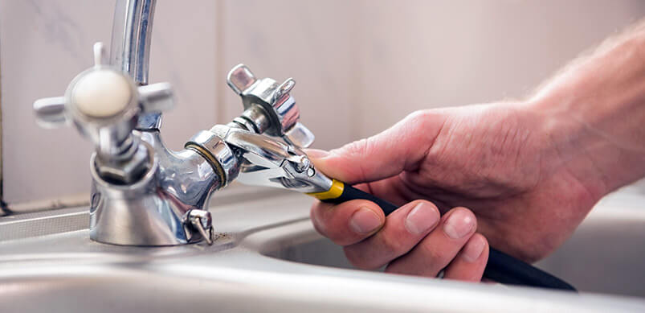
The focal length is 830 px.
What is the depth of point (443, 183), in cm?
48.2
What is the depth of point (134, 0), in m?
0.349
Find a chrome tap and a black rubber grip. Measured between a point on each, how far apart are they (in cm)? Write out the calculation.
Chrome tap: pixel (154, 170), depth ≈ 33.2 cm
Black rubber grip: pixel (495, 257), depth ≈ 44.5 cm
Gap in the image plane ≈ 16.7 cm
Depth gap = 44.5 − 33.2 = 11.3 cm
Total distance = √(gap in the image plane² + depth gap²) = √(16.7² + 11.3²) = 20.2 cm
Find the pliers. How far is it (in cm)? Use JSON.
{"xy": [326, 189], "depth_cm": 39.5}
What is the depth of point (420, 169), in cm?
47.7
